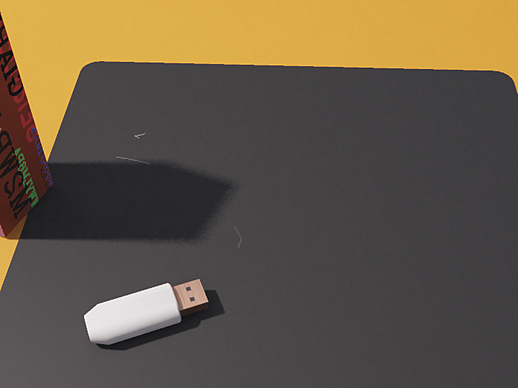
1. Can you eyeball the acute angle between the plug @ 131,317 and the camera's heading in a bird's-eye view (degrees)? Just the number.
70
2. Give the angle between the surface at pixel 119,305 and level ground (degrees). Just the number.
2
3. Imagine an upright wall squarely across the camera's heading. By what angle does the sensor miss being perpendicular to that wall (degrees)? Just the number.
43
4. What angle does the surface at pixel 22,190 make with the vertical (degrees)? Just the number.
0
